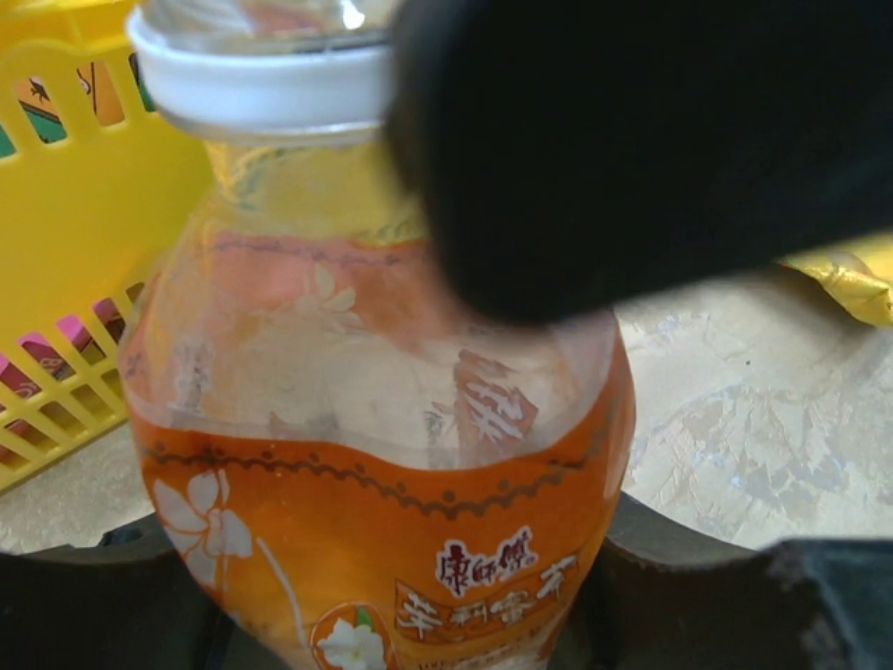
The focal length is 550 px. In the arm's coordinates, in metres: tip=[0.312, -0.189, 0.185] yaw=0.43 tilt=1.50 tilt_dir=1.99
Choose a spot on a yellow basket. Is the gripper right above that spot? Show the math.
Yellow basket: pixel (101, 196)
Spot straight below the gripper: (401, 588)
Error right in the picture ≈ -0.121 m
Error up in the picture ≈ 0.091 m
Picture right, in the arm's axes = (cos(yaw), sin(yaw)) = (cos(0.43), sin(0.43)) = (0.909, 0.417)
Picture up, in the arm's axes = (-sin(yaw), cos(yaw)) = (-0.417, 0.909)
Move = error right · picture right + error up · picture up = -0.121 · (0.909, 0.417) + 0.091 · (-0.417, 0.909) = (-0.148, 0.032) m
New position = tip + move = (0.312, -0.189) + (-0.148, 0.032) = (0.164, -0.157) m
Length of the move = √((-0.148)² + 0.032²) = 0.151 m
Lined up (within 0.02 m)? 0.151 ≥ 0.02, so no
